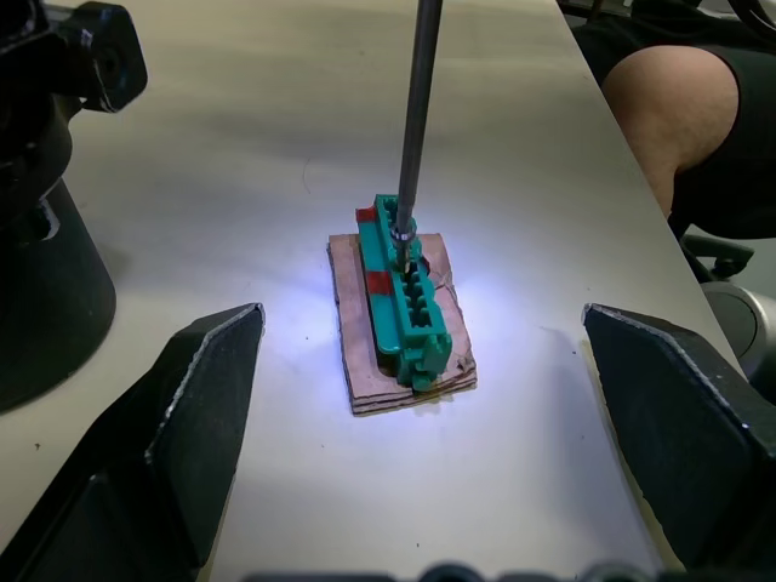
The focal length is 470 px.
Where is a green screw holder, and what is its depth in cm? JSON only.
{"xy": [414, 342], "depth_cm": 9.1}
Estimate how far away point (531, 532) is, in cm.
8.1
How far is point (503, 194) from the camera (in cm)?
14.7
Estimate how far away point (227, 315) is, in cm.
8.8
